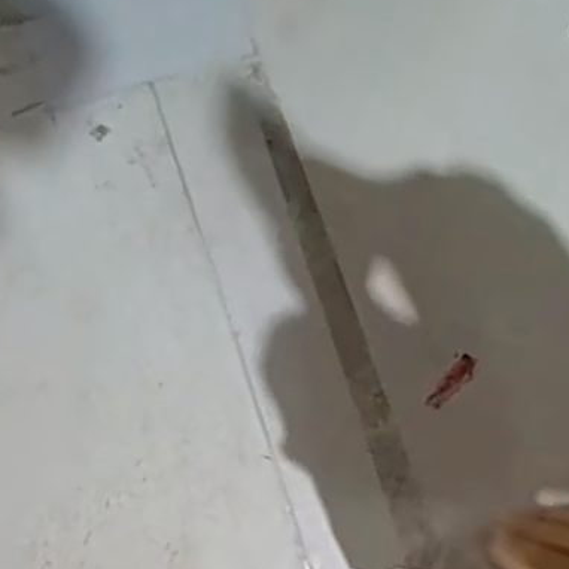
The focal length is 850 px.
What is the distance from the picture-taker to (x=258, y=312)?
282mm

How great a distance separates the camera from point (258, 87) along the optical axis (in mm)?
304

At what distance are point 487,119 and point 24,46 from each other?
166 mm

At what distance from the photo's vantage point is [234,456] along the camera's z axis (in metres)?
0.268

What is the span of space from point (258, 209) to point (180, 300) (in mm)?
41

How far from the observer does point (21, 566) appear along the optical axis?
0.837 ft

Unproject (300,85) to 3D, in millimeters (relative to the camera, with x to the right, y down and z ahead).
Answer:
(5, -69, 304)

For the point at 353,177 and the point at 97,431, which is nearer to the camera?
the point at 97,431

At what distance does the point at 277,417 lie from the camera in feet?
0.893

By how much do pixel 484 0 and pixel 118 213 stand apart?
15.1cm

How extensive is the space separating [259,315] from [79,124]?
0.306 feet

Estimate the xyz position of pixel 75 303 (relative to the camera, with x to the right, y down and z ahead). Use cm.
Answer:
(-7.1, 0.6, 28.1)

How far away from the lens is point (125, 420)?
10.62 inches

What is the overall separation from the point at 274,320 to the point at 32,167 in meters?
0.100

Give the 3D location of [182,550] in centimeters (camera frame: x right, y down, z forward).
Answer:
(-3.2, 8.4, 26.1)

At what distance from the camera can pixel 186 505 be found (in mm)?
264

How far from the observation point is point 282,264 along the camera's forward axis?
11.26 inches

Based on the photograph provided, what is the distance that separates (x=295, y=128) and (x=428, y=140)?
46 millimetres

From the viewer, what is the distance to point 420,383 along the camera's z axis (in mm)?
281

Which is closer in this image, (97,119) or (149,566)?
(149,566)

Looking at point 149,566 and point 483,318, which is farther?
point 483,318
